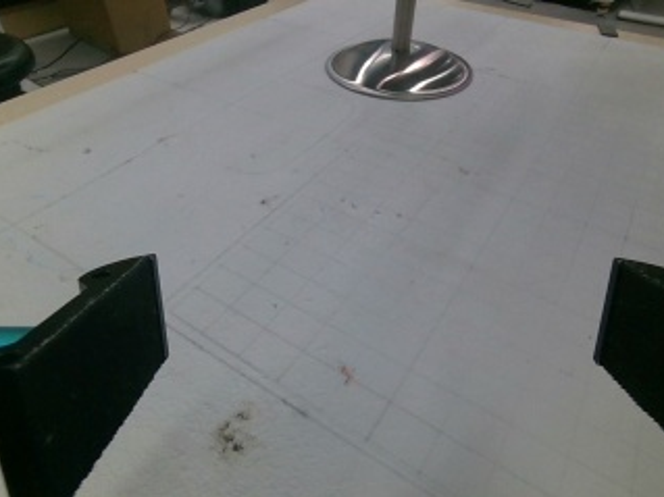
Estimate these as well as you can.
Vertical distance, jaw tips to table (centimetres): 10
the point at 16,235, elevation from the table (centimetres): 0
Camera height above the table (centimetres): 18
